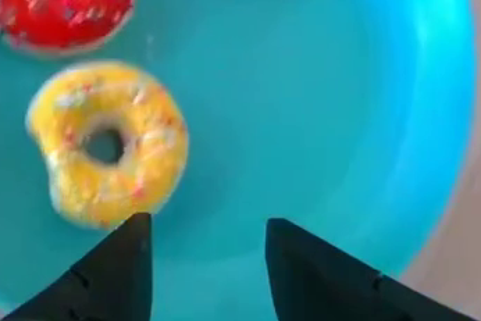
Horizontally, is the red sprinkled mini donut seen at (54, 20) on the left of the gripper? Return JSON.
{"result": true}

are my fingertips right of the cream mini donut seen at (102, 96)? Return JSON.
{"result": true}

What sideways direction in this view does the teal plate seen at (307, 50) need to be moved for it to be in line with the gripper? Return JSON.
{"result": "left"}

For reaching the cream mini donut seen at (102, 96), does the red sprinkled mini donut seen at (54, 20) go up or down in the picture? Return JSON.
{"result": "down"}

